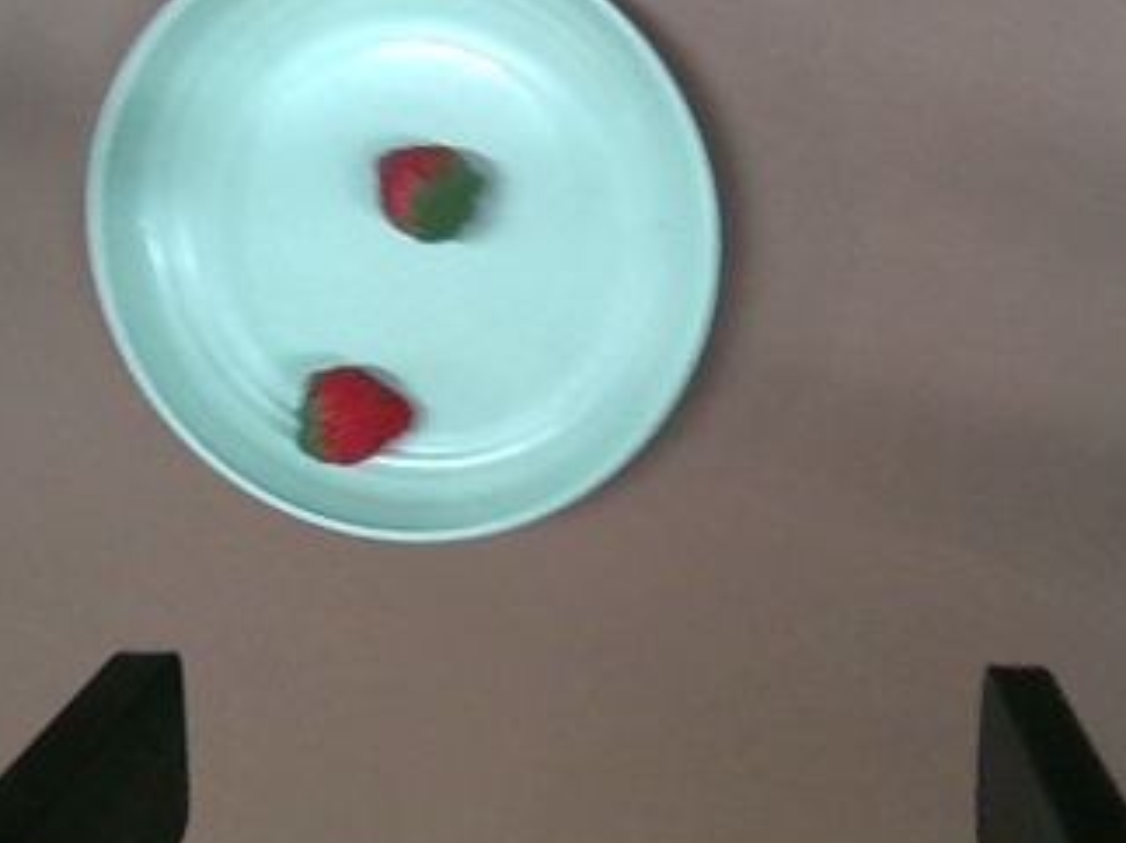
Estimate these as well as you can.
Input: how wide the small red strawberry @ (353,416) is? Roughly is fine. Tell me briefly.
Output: 4 centimetres, roughly.
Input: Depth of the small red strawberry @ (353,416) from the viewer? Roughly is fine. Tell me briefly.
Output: Depth: 43 centimetres.
